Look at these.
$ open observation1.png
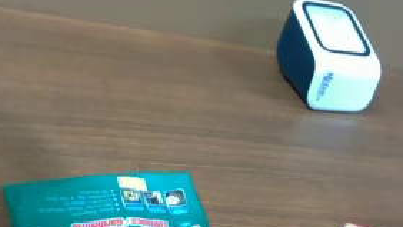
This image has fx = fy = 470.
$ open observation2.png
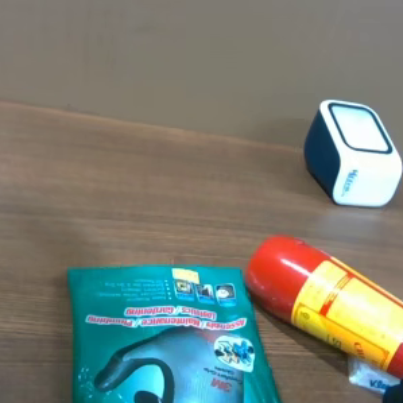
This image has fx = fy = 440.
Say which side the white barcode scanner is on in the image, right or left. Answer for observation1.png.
right

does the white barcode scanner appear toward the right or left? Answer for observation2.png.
right

